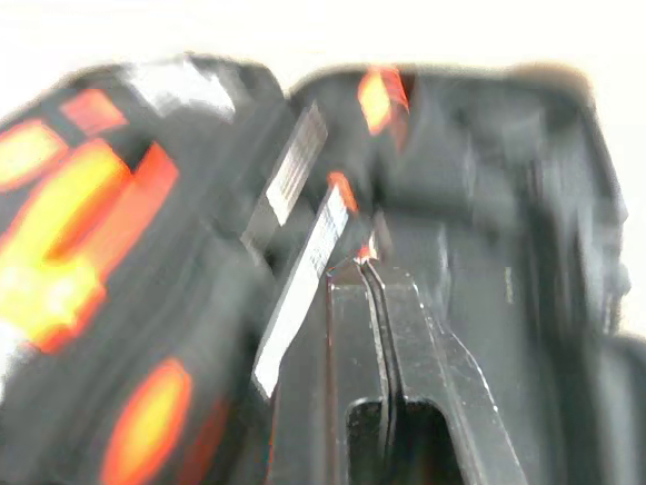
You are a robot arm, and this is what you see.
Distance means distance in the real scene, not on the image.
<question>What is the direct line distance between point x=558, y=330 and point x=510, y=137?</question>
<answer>8.5 cm</answer>
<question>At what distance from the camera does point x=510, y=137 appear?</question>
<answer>17.5 cm</answer>
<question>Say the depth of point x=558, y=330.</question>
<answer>12.2 cm</answer>
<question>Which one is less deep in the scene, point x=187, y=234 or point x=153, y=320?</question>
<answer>point x=153, y=320</answer>
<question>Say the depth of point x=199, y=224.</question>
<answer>15.1 cm</answer>
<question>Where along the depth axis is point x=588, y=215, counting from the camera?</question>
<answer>13.7 cm</answer>
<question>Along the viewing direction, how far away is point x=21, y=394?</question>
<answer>11.3 cm</answer>
